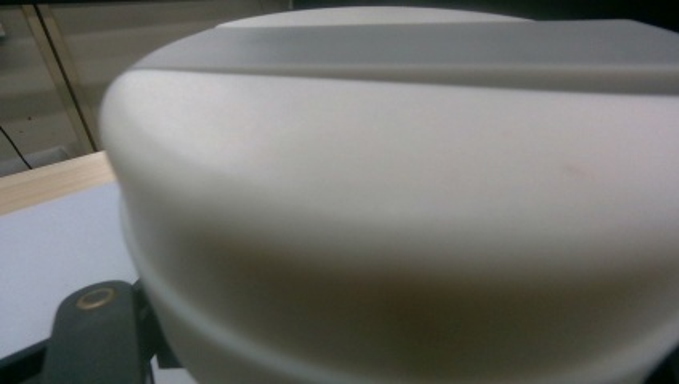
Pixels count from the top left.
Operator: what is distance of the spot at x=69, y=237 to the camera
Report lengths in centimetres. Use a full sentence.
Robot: From where the picture was taken, the spot at x=69, y=237 is about 21.0 centimetres away.
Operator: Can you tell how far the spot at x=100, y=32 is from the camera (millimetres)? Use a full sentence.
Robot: From where the picture was taken, the spot at x=100, y=32 is about 1096 millimetres away.
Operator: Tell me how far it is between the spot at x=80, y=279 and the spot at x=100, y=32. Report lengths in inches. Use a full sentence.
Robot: A straight line from the spot at x=80, y=279 to the spot at x=100, y=32 would be 48.6 inches long.
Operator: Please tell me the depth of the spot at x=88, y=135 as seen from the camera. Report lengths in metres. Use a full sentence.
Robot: The camera sees the spot at x=88, y=135 at a depth of 1.199 metres.
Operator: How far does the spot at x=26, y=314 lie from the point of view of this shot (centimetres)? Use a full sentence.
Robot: The spot at x=26, y=314 lies at roughly 16.7 centimetres from the camera.
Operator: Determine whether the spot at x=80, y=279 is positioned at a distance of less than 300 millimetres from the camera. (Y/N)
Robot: Y
